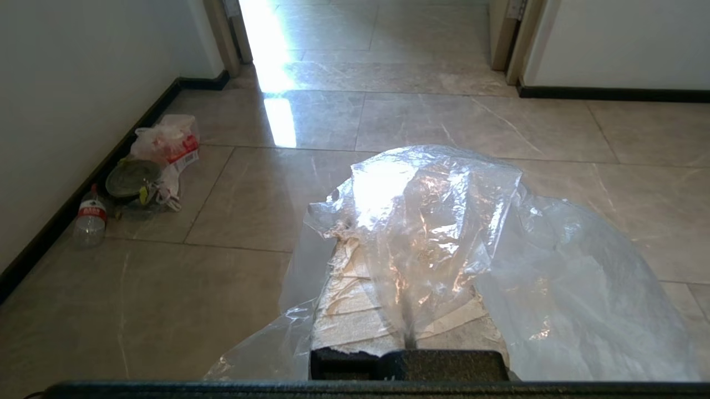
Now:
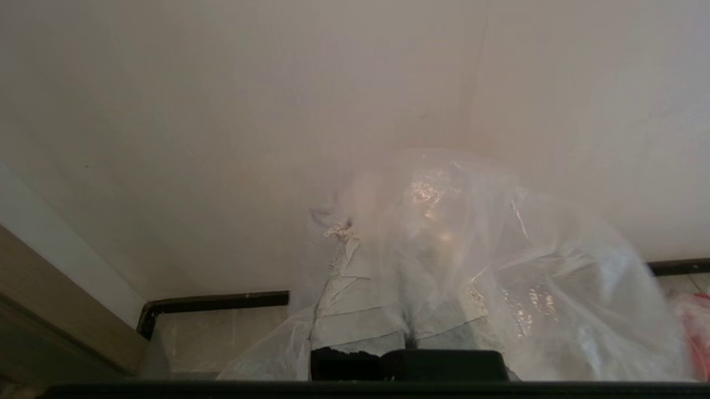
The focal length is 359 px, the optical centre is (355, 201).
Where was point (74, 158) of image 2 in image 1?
out of view
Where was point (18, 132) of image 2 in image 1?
out of view
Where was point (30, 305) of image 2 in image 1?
out of view
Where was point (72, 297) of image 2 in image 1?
out of view
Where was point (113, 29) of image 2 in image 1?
out of view
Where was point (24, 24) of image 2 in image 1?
out of view
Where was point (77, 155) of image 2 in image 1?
out of view
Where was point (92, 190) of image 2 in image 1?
out of view
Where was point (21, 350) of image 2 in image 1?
out of view
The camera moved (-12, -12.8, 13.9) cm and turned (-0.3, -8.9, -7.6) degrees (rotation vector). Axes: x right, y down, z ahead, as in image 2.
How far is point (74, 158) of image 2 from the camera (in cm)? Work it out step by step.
Same point in image 1: out of view, so can't triangulate
Depth by eye: about 50.6 cm
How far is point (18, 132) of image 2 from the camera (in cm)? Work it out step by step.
Same point in image 1: out of view, so can't triangulate
Depth by eye: about 47.1 cm
